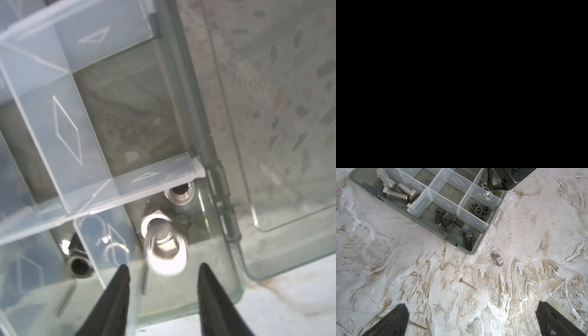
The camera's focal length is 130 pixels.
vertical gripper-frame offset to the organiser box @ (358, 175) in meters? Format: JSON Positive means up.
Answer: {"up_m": 0.07}
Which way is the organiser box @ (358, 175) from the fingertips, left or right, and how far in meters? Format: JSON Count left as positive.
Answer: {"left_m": 0.24}
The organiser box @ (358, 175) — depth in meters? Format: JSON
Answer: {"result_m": 0.28}
